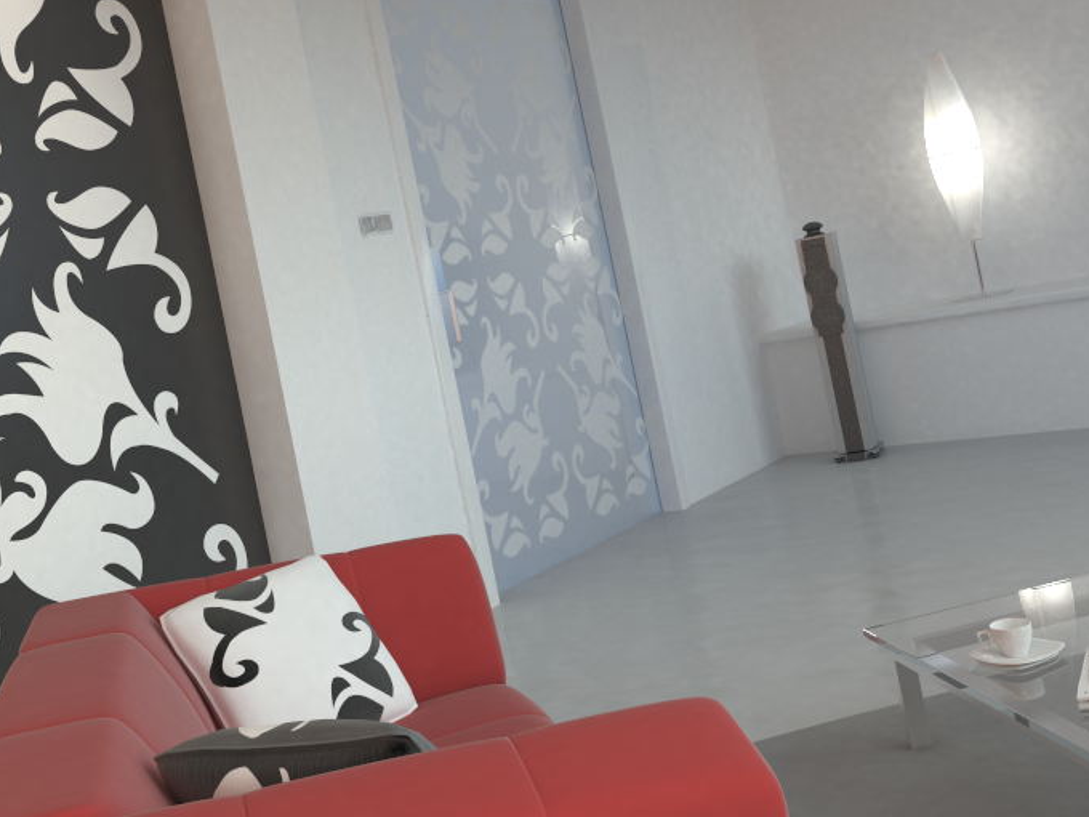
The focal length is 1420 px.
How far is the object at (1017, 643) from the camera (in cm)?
275.7
